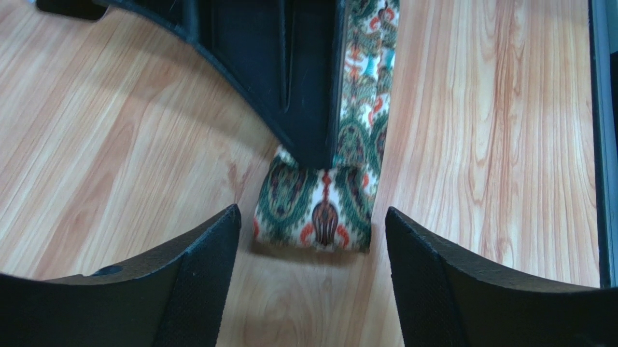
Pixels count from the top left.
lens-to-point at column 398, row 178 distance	17.2 cm
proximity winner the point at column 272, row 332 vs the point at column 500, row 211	the point at column 272, row 332
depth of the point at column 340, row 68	12.6 cm
